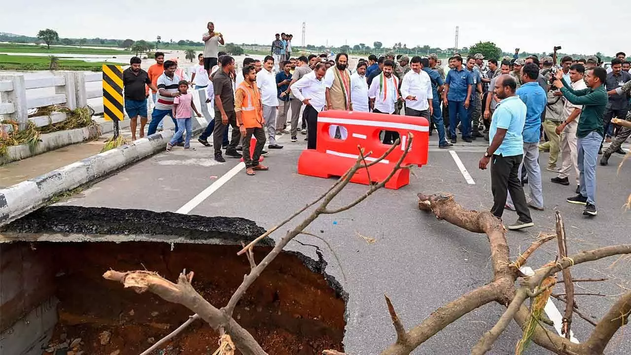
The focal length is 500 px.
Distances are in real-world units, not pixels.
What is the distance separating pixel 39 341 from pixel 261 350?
4351 millimetres

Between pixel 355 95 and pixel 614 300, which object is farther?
pixel 355 95

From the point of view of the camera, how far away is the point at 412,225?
5906 mm

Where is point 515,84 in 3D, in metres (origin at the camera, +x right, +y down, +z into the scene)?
(2.30, -1.07, 5.77)

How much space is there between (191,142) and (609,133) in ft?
31.0

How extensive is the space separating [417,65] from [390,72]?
0.55m

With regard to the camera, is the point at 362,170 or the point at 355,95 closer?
the point at 362,170

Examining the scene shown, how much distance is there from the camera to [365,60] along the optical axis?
36.5ft

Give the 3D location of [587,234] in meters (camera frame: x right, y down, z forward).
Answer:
(3.12, 0.66, 5.77)

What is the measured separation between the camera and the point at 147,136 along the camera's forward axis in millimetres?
9680

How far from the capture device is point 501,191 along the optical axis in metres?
5.79

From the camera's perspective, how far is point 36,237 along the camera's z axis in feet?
16.6

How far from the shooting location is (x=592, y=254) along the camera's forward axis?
10.6ft

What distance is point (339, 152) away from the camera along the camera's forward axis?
8102 millimetres

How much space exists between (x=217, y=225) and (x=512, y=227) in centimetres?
335

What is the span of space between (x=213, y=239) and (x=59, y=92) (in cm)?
731

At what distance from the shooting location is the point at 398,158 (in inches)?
303

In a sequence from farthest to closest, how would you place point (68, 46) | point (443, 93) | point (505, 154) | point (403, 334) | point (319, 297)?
point (68, 46) → point (443, 93) → point (505, 154) → point (319, 297) → point (403, 334)

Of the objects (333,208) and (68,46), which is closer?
(333,208)

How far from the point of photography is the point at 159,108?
32.4ft

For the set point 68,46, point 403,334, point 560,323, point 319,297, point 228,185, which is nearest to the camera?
point 403,334

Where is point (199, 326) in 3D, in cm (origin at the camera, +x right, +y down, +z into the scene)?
(-132, 169, 573)

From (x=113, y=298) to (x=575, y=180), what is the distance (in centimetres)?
722
